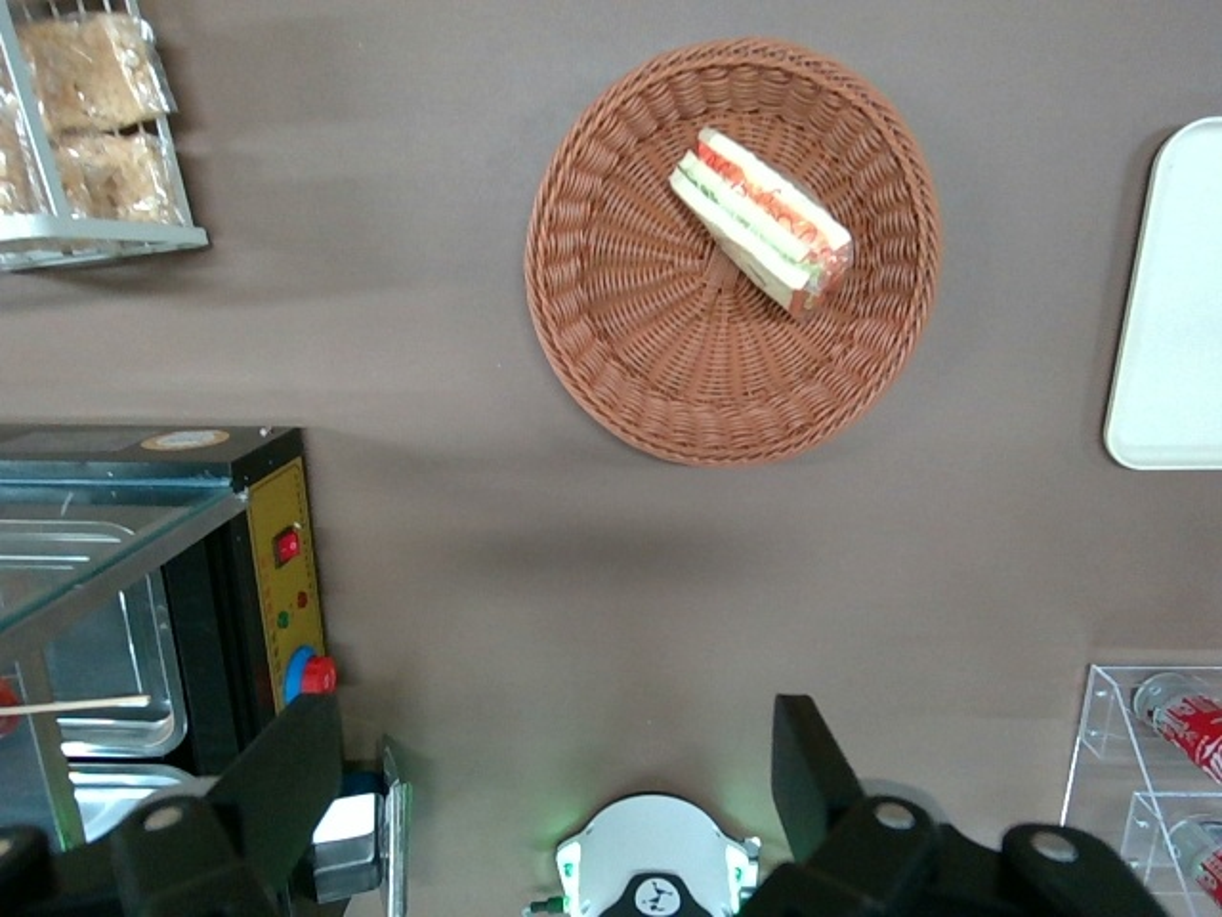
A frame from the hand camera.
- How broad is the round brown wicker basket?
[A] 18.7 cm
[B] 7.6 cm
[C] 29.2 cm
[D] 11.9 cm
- [C]
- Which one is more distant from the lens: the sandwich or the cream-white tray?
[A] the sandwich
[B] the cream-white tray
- [B]
